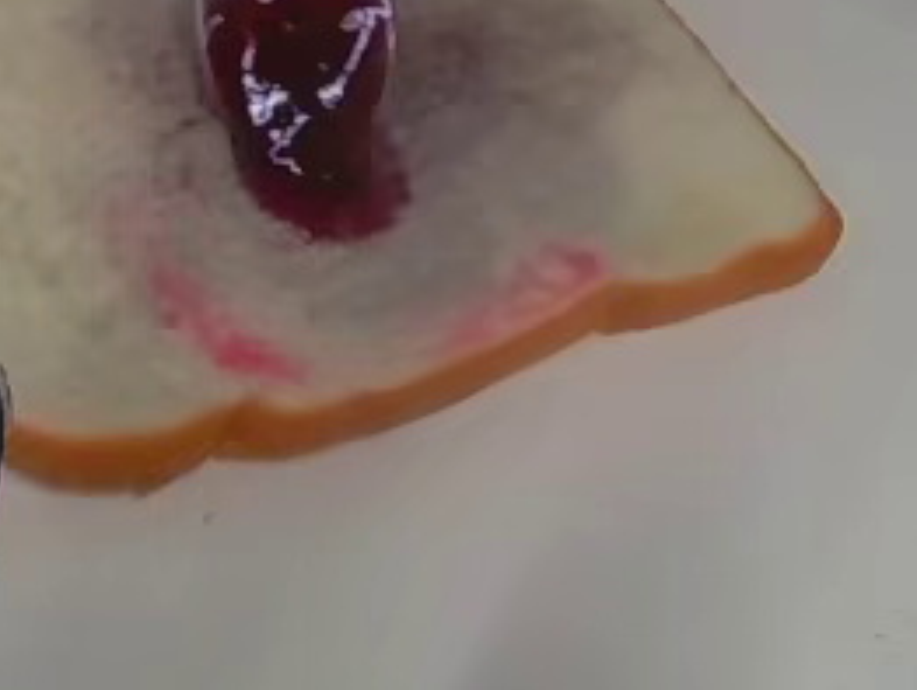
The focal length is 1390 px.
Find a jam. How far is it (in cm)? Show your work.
Location: (295, 19)
Opposite edges: (208, 74), (389, 59)
Span in the image = √((389 - 208)² + (74 - 59)²) = 182 px
Physical span ≈ 2.6 cm
Depth = focal length × physical span / span in the image = 1390 × 2.6 / 182 = 19.9 cm
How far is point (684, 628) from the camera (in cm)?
18.0
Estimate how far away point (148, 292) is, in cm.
18.0
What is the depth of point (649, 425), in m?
0.195
